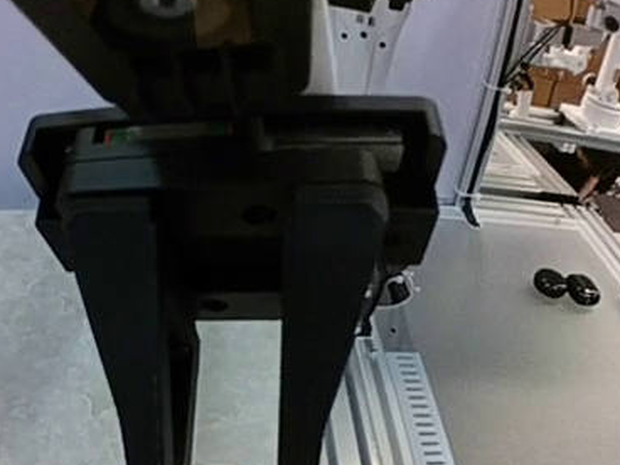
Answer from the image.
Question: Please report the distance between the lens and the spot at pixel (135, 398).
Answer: 10.5 cm.

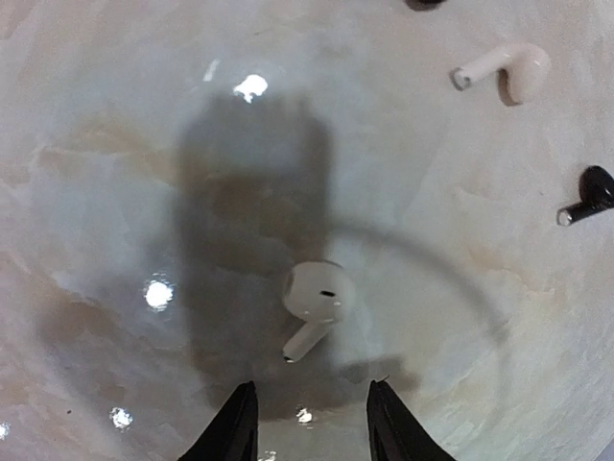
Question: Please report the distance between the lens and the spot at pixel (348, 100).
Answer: 7.5 cm.

